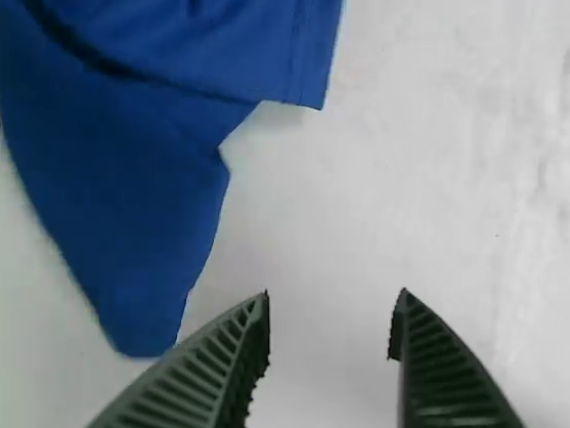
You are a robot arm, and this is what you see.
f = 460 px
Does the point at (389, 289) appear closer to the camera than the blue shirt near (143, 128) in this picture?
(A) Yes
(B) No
B
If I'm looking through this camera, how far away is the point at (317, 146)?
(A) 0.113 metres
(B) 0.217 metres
B
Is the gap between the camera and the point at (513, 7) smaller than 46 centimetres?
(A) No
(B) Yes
B
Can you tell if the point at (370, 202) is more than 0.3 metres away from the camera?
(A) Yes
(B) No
B
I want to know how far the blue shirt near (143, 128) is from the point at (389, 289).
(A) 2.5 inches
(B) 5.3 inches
B
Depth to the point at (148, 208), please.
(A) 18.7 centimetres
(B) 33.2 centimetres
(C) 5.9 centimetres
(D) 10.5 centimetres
A
